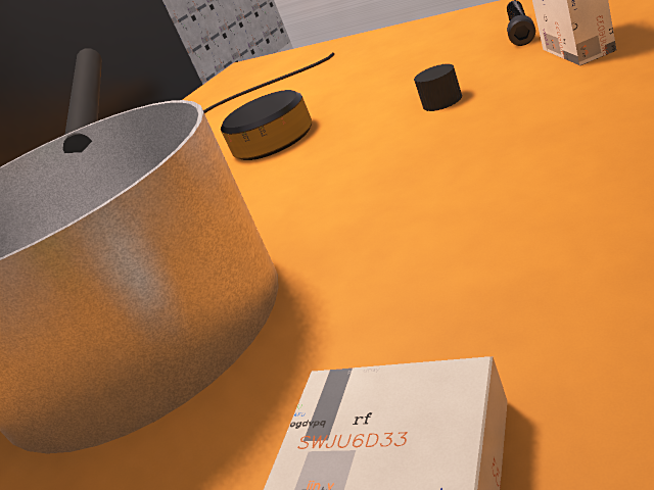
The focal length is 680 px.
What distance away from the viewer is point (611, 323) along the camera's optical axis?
11.57 inches

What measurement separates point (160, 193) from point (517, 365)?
0.18m

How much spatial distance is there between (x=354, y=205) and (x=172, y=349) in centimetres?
18.5

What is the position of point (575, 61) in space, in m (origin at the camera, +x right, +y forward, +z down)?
(0.200, 0.545, -0.147)

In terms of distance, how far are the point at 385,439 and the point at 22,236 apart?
0.34m

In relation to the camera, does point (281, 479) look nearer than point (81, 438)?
Yes

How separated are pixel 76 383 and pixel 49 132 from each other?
2.160 ft

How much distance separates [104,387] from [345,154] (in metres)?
0.30

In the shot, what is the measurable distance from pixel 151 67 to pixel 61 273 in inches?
31.51

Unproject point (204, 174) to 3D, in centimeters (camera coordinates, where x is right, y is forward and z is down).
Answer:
(-6.5, 35.9, -3.8)

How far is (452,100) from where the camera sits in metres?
0.57

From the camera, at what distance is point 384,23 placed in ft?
3.51

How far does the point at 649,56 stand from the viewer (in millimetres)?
508

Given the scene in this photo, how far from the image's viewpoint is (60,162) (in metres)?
0.48

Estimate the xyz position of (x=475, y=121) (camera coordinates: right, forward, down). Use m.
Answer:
(0.115, 0.525, -0.095)

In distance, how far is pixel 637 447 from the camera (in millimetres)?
239

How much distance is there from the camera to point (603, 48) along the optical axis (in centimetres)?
53.7

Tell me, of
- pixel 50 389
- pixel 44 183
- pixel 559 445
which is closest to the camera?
pixel 559 445

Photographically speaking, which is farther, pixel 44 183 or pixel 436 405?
pixel 44 183

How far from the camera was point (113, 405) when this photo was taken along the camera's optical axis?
345 mm

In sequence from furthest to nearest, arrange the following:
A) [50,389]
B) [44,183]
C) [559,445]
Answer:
[44,183] → [50,389] → [559,445]

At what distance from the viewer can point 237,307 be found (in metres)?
0.37

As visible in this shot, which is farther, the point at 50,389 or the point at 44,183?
the point at 44,183
